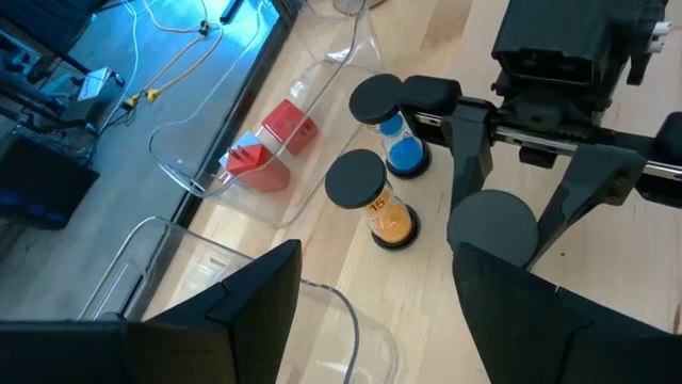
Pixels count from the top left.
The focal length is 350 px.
[request] If the two objects were actually the same size, which would look bigger in the image, the black cap near 356,175 or the red block near 285,117? Return JSON.
[reply] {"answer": "the black cap"}
[request] If y increases upward from the bottom of the image, is the y of the black cap near 356,175 minus the y of the red block near 285,117 positive or negative? Return JSON.
[reply] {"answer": "negative"}
[request] Suppose a sound pulse were emitted from the camera. Which would it hit sooner, the black cap near 356,175 or the red block near 285,117? Return JSON.
[reply] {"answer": "the black cap"}
